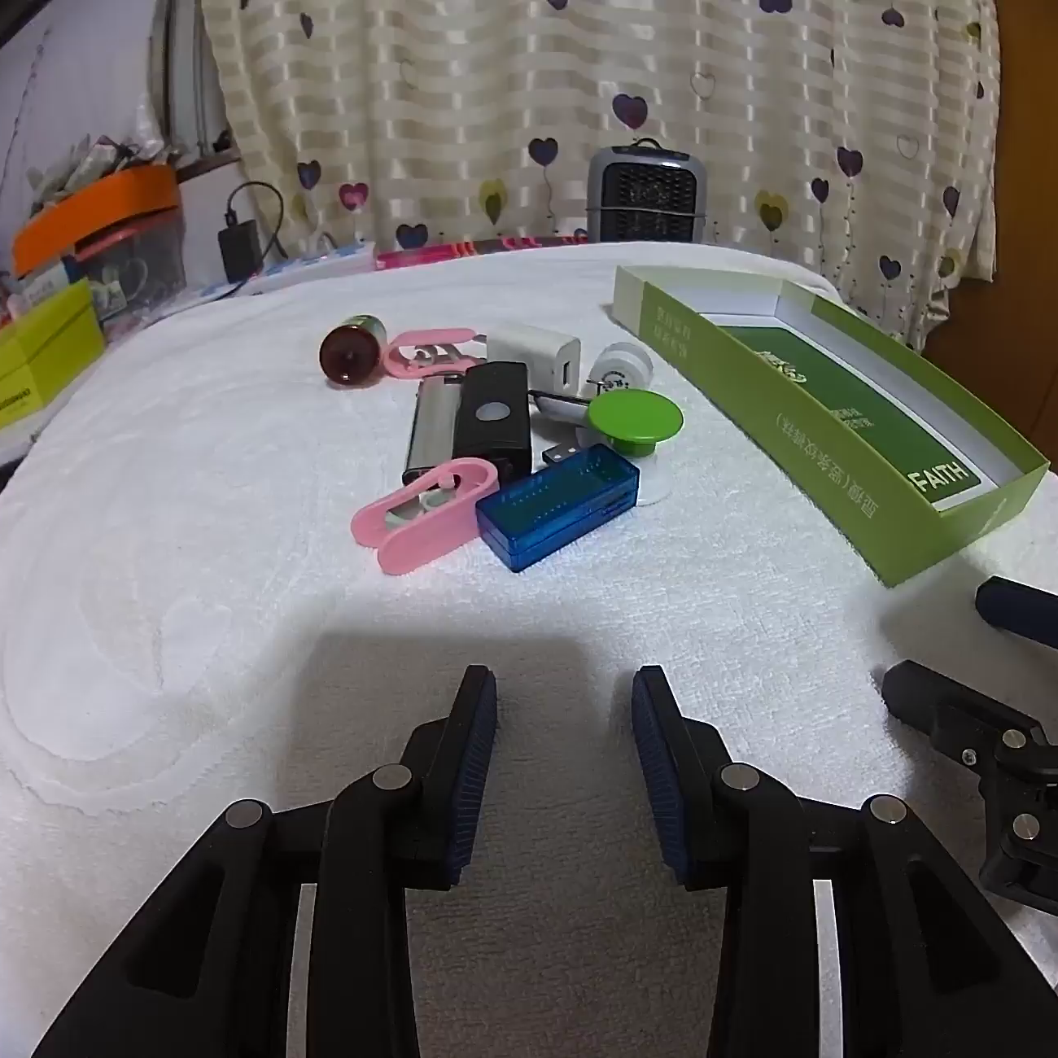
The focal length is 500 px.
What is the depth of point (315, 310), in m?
0.32
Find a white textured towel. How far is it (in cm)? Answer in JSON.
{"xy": [165, 633], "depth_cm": 12.7}
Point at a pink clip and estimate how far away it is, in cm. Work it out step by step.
Pixel: (437, 531)
Edges: (374, 547), (498, 478)
Span in the image = √((498 − 374)² + (547 − 478)²) = 142 px
Physical span ≈ 4.4 cm
Distance = focal length × physical span / span in the image = 500 × 4.4 / 142 = 15.5 cm
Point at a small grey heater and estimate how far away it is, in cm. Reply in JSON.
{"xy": [644, 192], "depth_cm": 38.9}
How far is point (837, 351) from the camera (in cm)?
28.7
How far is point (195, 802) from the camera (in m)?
0.09
